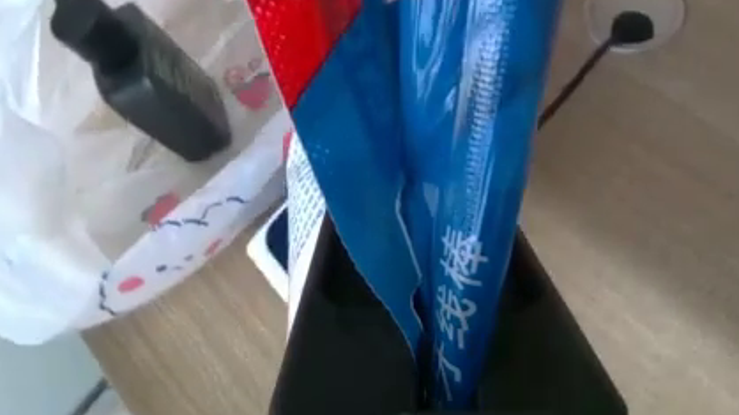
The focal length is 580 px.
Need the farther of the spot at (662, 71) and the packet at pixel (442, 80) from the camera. The spot at (662, 71)
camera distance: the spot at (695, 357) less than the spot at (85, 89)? Yes
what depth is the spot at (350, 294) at Around 8.7 centimeters
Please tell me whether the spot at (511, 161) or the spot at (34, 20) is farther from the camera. The spot at (34, 20)
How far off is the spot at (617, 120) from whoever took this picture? Around 35.5 centimeters
